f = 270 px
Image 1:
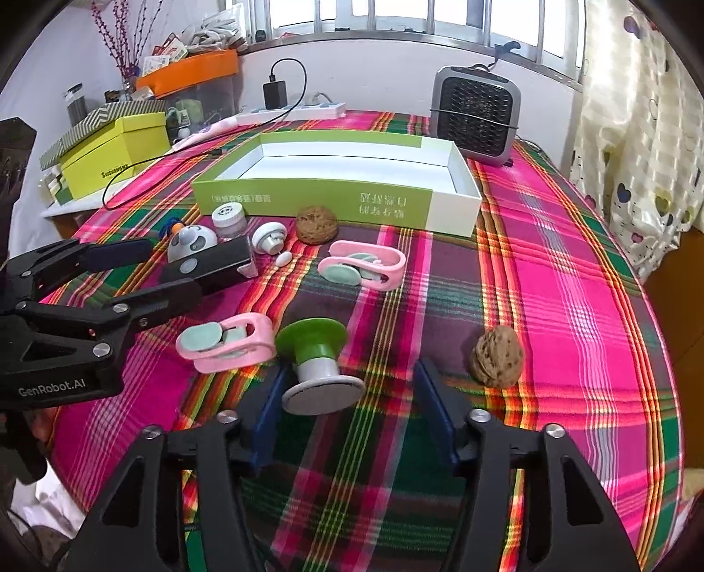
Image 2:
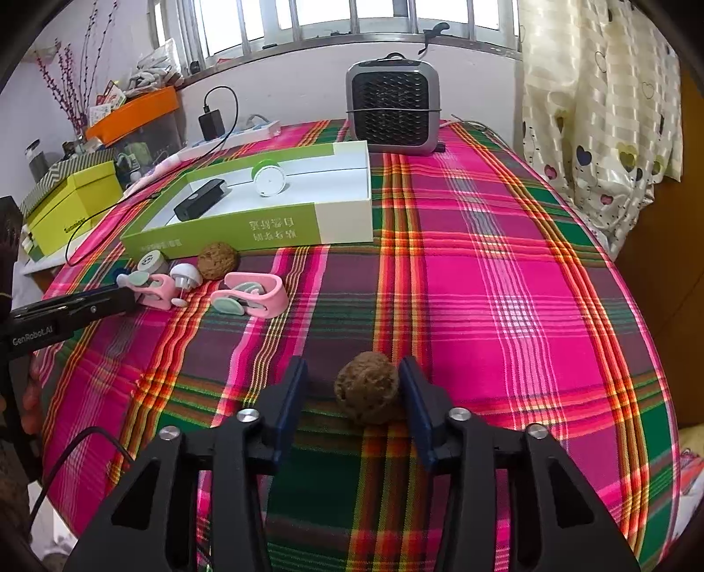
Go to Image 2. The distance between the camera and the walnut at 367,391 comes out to 10.1cm.
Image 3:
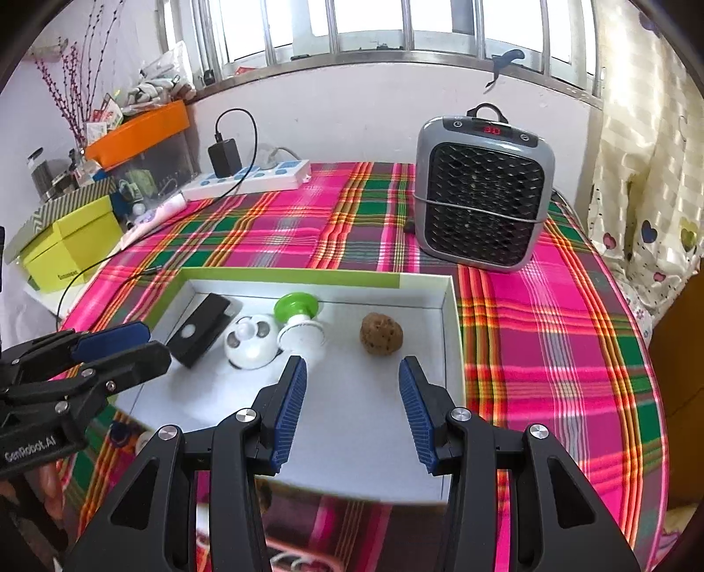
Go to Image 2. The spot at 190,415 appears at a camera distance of 11.6cm.
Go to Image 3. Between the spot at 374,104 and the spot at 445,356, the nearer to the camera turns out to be the spot at 445,356.
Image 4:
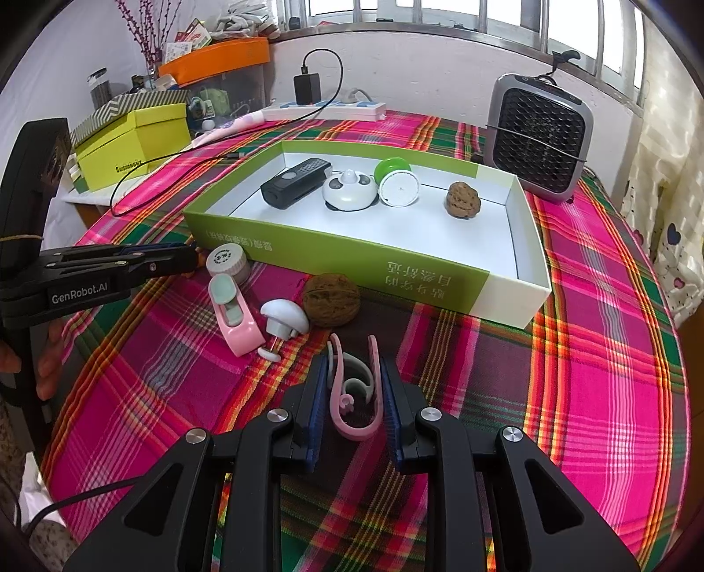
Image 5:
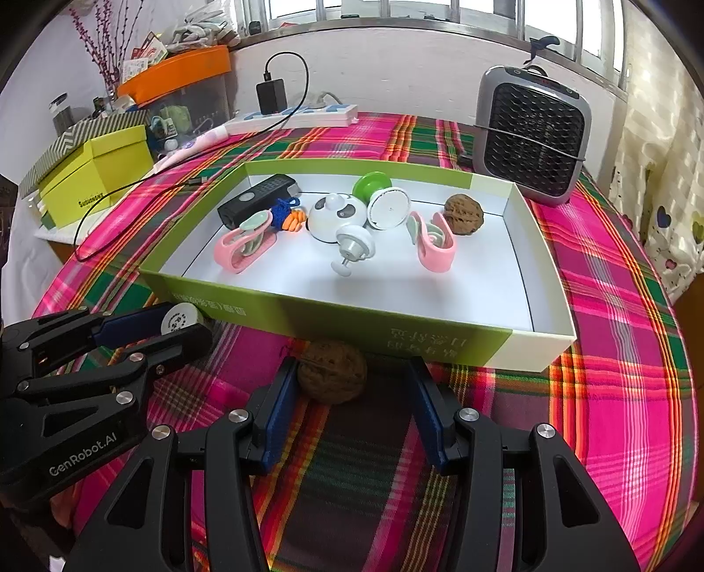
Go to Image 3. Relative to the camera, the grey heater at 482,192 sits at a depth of 18.2cm.
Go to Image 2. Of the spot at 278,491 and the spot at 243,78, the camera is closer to the spot at 278,491.
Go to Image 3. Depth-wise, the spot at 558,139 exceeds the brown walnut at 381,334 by 18.5cm.
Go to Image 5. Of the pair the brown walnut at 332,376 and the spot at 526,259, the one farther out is the spot at 526,259.
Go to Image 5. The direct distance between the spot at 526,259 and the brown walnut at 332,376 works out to 14.6cm.
